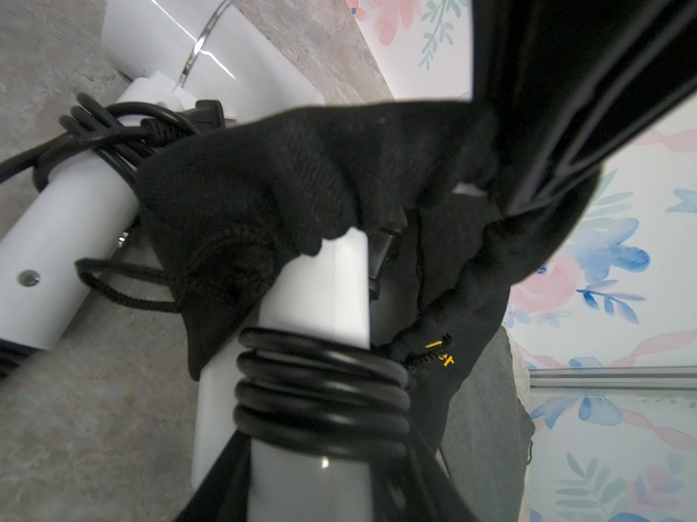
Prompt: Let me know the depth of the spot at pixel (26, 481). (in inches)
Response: 4.2

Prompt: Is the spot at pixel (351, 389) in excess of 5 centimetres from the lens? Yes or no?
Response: Yes.

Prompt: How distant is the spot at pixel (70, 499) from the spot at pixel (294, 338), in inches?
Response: 5.4

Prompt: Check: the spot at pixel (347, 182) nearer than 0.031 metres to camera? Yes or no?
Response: No.

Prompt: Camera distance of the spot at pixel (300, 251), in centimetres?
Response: 7.7

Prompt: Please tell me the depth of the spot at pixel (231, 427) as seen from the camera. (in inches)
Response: 3.3

